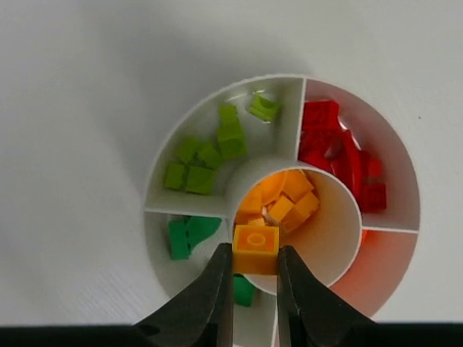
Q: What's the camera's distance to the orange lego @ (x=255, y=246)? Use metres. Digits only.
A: 0.139
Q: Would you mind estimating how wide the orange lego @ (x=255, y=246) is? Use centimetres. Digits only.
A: 1.5
